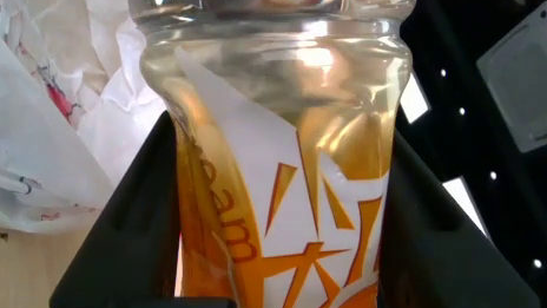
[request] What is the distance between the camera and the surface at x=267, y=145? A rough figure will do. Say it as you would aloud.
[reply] Three inches.
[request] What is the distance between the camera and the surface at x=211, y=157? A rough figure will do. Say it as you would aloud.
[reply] Three inches.
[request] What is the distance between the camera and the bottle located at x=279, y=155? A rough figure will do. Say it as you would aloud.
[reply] Three inches.
